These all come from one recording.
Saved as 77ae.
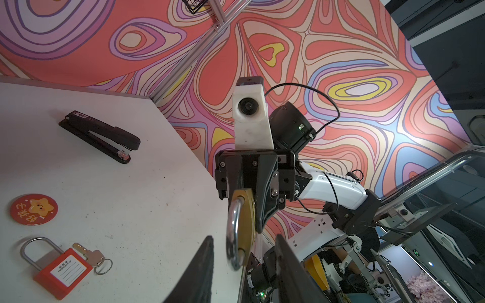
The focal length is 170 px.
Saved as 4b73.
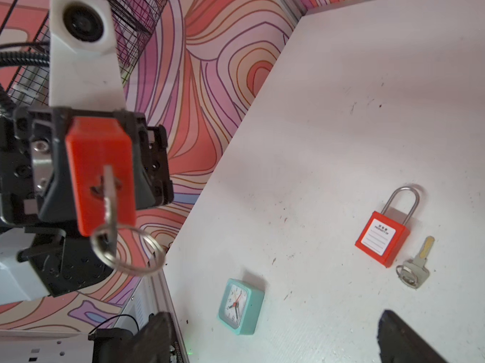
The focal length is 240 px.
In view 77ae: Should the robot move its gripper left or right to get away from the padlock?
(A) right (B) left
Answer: (A) right
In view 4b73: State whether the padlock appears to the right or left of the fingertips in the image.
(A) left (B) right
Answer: (B) right
